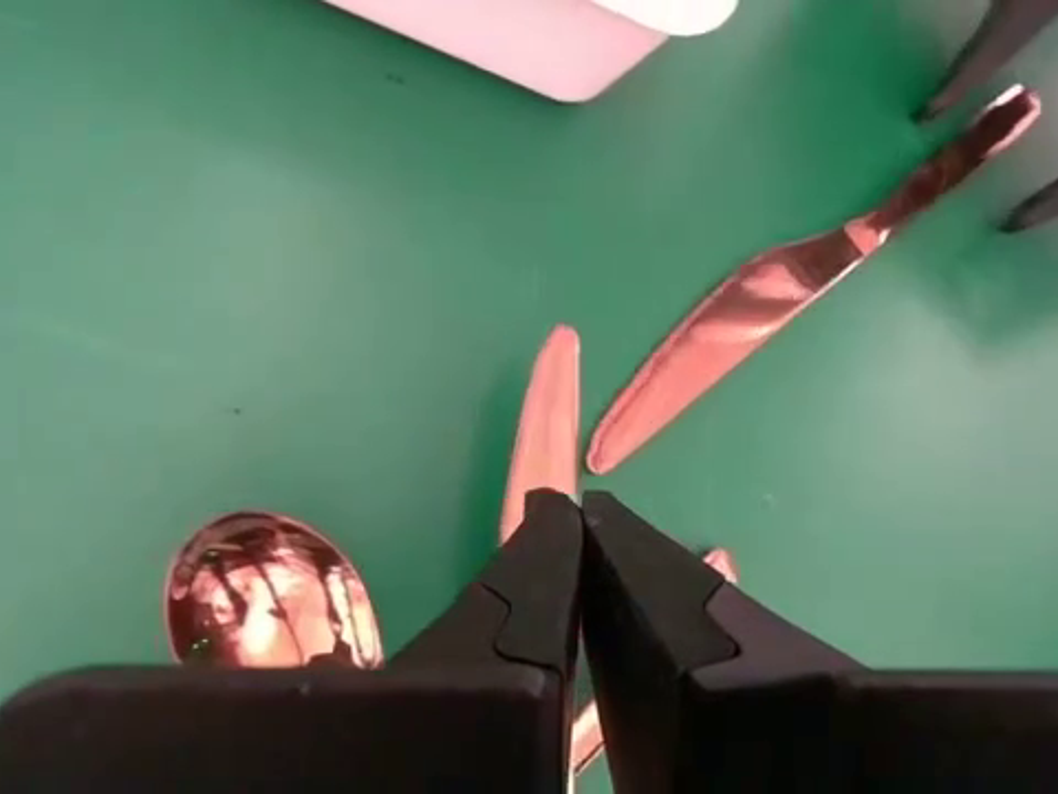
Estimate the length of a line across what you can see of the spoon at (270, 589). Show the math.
True size ~ 3.4 cm
Edges: (166, 589), (366, 589)
Size in the image = 366 - 166 = 200 px
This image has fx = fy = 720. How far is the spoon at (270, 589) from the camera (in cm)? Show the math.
Distance from the camera = focal length * true size / size in the image = 720 * 3.4 / 200 = 12.2 cm
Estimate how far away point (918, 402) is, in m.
0.22
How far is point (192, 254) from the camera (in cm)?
15.0
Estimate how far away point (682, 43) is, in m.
0.21
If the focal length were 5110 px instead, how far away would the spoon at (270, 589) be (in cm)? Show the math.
Distance from the camera = focal length * true size / size in the image = 5110 * 3.4 / 200 = 86.9 cm
